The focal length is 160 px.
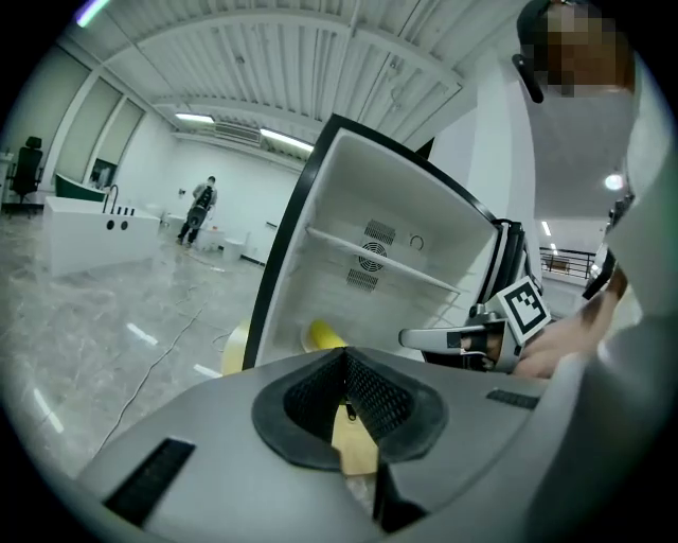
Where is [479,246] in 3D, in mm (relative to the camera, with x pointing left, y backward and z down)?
(-315, -297, -54)

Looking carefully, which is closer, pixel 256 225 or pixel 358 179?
pixel 358 179

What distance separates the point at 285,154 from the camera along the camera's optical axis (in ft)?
10.917

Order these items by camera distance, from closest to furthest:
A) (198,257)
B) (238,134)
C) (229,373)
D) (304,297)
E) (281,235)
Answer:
(281,235), (229,373), (304,297), (198,257), (238,134)

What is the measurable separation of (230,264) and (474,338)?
11.321 feet

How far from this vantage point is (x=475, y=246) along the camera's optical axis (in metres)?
0.308

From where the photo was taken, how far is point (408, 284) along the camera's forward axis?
0.472 meters

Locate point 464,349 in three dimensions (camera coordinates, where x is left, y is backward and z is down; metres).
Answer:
(-0.141, -0.145, 0.090)

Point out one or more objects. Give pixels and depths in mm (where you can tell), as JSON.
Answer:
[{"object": "person", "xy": [197, 210]}, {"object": "corn", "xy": [323, 338], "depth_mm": 341}]

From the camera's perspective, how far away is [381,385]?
7.0 cm

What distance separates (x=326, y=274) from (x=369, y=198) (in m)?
0.233

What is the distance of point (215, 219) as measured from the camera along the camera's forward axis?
2.927 metres

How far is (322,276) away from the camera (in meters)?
0.438

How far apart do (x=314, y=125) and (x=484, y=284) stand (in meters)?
3.130

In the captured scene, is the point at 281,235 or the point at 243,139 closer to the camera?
the point at 281,235

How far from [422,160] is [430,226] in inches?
9.20

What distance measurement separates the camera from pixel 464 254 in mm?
333

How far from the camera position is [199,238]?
2585mm
